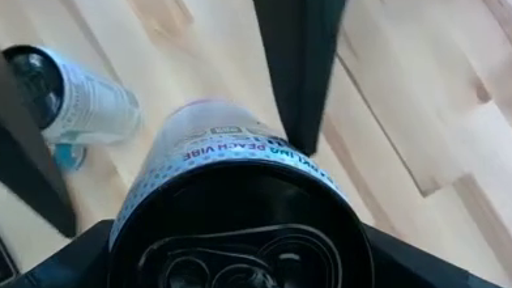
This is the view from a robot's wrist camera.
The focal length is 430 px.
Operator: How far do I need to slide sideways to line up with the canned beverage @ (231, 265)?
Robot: 0.005 m left
